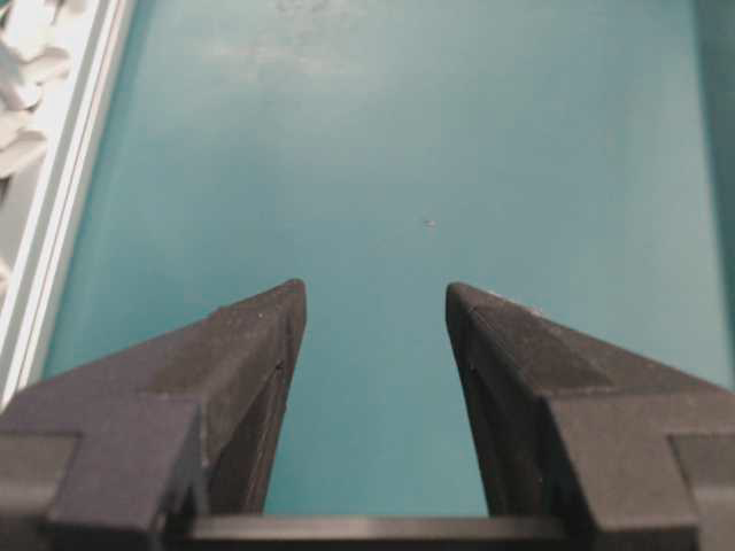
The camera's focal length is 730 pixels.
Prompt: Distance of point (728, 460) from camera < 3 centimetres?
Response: No

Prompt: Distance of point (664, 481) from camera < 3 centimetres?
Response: No

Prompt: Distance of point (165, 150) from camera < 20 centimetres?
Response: No

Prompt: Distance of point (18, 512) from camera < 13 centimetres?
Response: Yes

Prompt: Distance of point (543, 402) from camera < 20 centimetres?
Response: Yes

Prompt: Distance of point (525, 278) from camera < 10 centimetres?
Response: No

